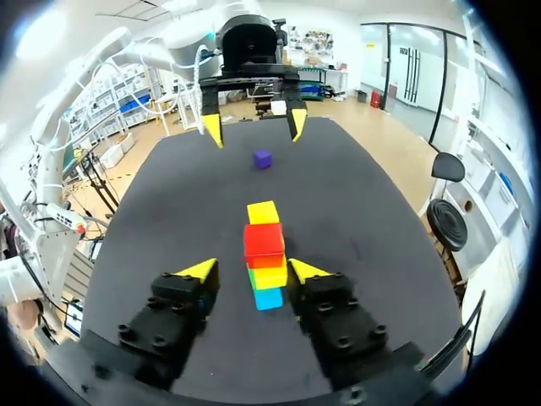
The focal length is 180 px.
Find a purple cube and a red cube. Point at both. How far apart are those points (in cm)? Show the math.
Purple cube: at (262, 156), depth ≈ 38.7 cm
Red cube: at (264, 240), depth ≈ 13.7 cm
Offset in the image plane ≈ 12.4 cm
Depth offset = 38.7 - 13.7 = 25.0 cm
Straight-line distance = sqrt(offset in the image plane^2 + depth offset^2) = sqrt(12.4^2 + 25.0^2) = 27.9 cm
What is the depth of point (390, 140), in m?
2.04
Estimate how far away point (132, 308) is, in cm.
18.4
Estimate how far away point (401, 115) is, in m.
2.73
